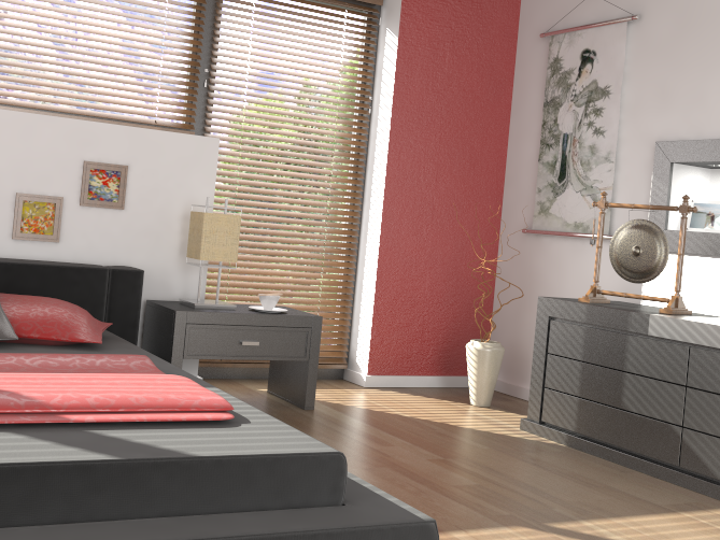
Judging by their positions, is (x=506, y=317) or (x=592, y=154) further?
(x=506, y=317)

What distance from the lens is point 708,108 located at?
169 inches

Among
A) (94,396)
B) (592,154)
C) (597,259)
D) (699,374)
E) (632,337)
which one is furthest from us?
(592,154)

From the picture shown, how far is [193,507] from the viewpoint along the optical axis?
208 centimetres

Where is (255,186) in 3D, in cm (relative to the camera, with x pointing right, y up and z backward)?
(-55, 44, -495)

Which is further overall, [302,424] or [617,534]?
[302,424]

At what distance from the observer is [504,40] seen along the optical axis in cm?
540

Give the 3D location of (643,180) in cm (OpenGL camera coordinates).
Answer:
(135, 43, -460)

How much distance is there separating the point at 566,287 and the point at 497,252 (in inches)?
23.5

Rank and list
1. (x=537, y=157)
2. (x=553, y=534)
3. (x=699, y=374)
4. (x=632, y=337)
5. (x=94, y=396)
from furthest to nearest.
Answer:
1. (x=537, y=157)
2. (x=632, y=337)
3. (x=699, y=374)
4. (x=553, y=534)
5. (x=94, y=396)

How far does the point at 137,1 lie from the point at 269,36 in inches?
27.9

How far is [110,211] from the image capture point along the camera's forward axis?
13.9 feet

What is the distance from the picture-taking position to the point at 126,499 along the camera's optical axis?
2003 mm

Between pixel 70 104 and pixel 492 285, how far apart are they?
2.54 meters

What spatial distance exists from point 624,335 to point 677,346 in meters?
0.27

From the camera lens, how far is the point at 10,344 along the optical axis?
3359mm

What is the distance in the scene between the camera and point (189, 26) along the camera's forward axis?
4.64 metres

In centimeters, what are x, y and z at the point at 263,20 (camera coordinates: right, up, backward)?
(-50, 128, -483)

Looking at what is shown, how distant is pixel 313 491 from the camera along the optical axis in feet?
7.32

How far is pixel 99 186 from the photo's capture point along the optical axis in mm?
4201

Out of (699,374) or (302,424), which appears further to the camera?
(302,424)

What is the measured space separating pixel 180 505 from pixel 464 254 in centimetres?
350

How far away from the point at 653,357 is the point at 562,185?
150cm
